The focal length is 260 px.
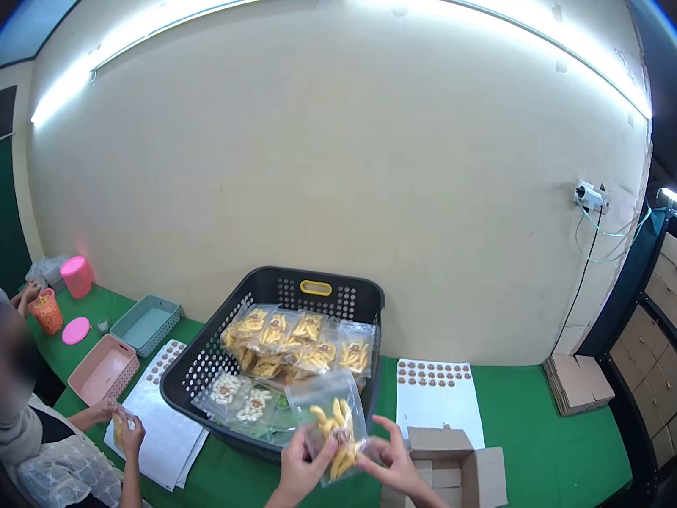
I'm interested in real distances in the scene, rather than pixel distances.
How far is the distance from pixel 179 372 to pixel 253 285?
1.276ft

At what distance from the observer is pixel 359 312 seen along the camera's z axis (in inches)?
32.24

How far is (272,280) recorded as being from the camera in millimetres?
848

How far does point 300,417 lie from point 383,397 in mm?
584

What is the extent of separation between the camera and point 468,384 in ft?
2.702

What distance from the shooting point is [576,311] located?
2.339 feet

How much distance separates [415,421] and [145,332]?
108.2 centimetres

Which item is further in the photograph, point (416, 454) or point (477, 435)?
point (477, 435)

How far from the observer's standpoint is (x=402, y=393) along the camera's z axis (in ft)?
2.597

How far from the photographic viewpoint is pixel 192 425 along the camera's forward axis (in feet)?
1.900

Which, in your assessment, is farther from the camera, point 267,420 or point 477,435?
point 477,435

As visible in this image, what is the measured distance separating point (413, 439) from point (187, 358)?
0.614 metres

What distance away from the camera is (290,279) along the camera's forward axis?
2.756 feet

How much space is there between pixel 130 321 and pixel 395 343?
117.1 centimetres

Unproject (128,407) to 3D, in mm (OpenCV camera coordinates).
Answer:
(-718, 520, 544)

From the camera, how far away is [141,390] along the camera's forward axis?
2.081 feet

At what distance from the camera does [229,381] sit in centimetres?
58.6

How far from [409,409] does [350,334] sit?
1.210ft

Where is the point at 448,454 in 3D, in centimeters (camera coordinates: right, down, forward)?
(31.0, 56.3, 51.9)

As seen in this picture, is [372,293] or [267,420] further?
[372,293]

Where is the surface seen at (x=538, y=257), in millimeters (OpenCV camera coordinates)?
(682, 10, 694)
